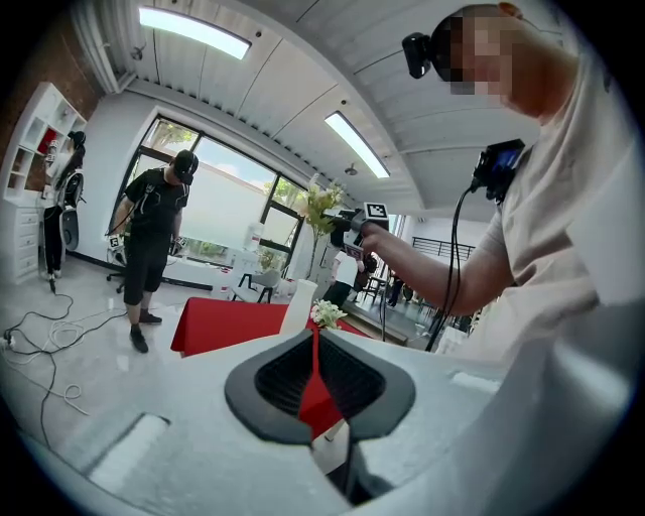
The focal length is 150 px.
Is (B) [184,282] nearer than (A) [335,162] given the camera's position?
Yes

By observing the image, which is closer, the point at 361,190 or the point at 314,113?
the point at 314,113

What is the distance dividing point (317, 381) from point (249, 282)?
6.039 feet

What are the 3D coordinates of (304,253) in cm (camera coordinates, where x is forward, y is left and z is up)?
(329.0, 33.1, 3.8)

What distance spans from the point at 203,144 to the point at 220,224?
4.984 ft

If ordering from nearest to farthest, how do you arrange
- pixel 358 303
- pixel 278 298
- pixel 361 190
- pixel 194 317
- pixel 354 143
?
pixel 194 317, pixel 354 143, pixel 278 298, pixel 361 190, pixel 358 303

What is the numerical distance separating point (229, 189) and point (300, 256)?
195.8 cm

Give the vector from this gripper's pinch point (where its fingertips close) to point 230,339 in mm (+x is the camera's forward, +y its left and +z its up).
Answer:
(315, 305, -225)

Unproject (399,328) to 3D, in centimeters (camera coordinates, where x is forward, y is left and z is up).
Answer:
(287.0, -170.4, -156.6)

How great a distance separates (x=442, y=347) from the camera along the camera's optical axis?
112.6 cm

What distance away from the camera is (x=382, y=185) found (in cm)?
285.8

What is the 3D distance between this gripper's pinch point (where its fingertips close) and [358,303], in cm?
418.9

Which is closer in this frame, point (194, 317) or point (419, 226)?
point (194, 317)

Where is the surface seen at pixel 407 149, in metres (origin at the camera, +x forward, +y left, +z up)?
(1.548, -1.109, 1.340)

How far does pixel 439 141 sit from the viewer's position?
131.2cm

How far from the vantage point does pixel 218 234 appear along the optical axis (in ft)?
8.36

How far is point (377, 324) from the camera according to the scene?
2.85 meters

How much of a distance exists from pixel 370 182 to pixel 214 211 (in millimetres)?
3100

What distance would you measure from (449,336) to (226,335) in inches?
77.36

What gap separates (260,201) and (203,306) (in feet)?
9.22

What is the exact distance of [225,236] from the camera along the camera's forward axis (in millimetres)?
2639

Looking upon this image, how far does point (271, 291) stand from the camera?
1.68 meters

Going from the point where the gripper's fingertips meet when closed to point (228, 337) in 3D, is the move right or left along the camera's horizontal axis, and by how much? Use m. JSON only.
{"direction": "left", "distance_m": 0.316}

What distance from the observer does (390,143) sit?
4.923 ft

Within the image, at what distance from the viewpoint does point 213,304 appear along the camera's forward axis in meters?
0.58

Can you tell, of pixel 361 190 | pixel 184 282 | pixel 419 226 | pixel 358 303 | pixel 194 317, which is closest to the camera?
pixel 194 317

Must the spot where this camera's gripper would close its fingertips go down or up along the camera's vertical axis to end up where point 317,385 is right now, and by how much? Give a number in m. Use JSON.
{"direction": "down", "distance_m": 0.315}
